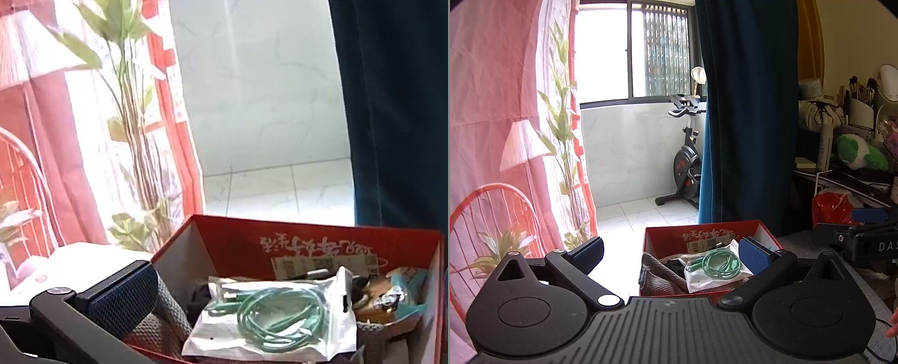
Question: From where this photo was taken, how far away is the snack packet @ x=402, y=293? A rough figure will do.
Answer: 374 mm.

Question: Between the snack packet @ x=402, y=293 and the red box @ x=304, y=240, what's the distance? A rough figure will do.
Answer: 147 mm.

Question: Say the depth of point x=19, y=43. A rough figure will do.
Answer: 677 mm.

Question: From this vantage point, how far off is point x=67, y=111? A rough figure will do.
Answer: 809 mm.

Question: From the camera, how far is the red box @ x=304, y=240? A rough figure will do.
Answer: 498 mm.

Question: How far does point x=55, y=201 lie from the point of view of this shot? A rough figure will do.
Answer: 796 mm.

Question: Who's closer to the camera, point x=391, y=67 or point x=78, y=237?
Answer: Point x=391, y=67.

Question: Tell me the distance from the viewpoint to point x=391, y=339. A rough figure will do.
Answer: 371 mm.

